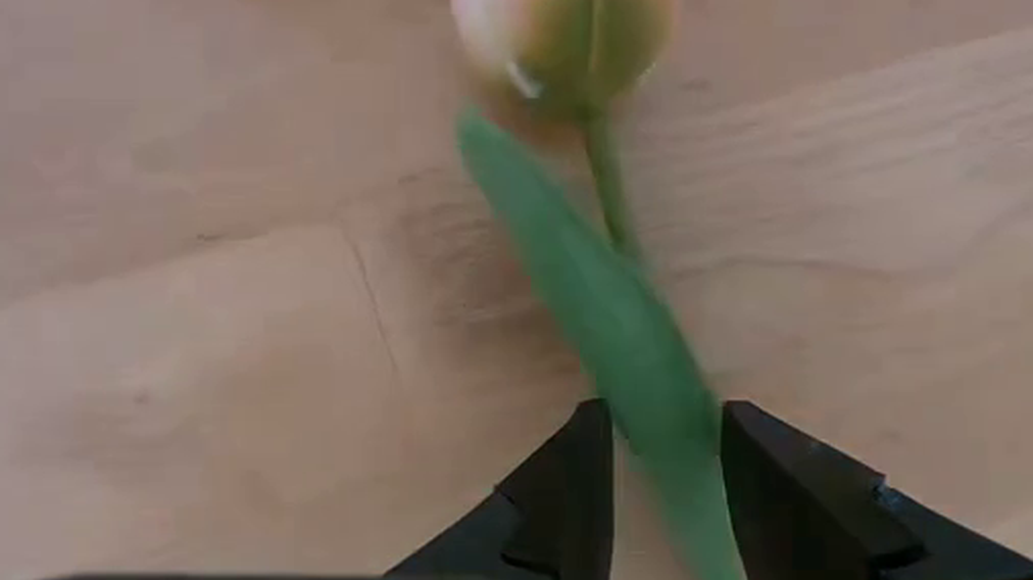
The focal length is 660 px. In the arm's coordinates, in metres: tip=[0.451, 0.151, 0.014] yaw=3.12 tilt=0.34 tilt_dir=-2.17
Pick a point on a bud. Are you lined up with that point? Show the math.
Bud: pixel (562, 11)
Spot straight below the gripper: (648, 426)
Error right in the picture ~ -0.015 m
Error up in the picture ~ 0.068 m
Picture right, in the arm's axes = (cos(yaw), sin(yaw)) = (cos(3.12), sin(3.12)) = (-1.000, 0.022)
Picture up, in the arm's axes = (-sin(yaw), cos(yaw)) = (-0.022, -1.000)
Move = error right * picture right + error up * picture up = -0.015 * (-1.000, 0.022) + 0.068 * (-0.022, -1.000) = (0.014, -0.068) m
Goal = tip + move = (0.451, 0.151) + (0.014, -0.068) = (0.465, 0.083) m
Distance to move = sqrt(0.014**2 + (-0.068)**2) = 0.069 m
Lined up (within 0.02 m)? 0.069 >= 0.02, so no
